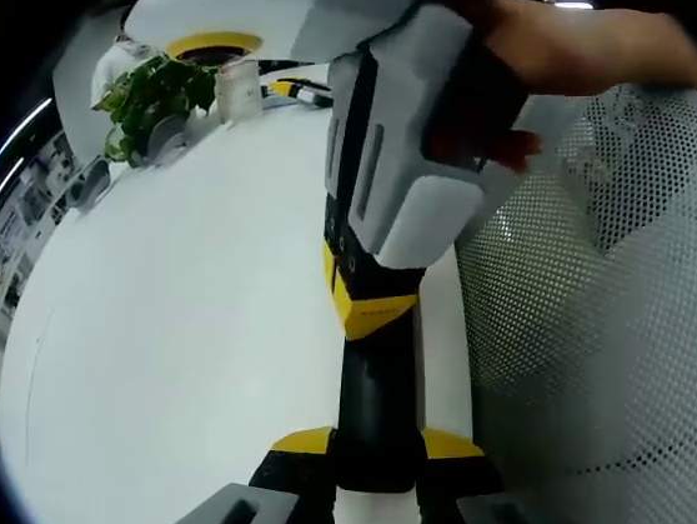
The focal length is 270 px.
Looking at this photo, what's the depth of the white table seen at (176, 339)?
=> The white table seen at (176, 339) sits about 6.3 in away.
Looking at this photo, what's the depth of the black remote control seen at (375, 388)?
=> The black remote control seen at (375, 388) sits about 4.5 in away.
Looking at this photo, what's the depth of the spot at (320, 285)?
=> The spot at (320, 285) sits about 7.0 in away.
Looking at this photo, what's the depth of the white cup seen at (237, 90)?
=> The white cup seen at (237, 90) sits about 16.2 in away.
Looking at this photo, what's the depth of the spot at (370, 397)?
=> The spot at (370, 397) sits about 4.4 in away.
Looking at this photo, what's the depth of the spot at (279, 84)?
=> The spot at (279, 84) sits about 15.9 in away.
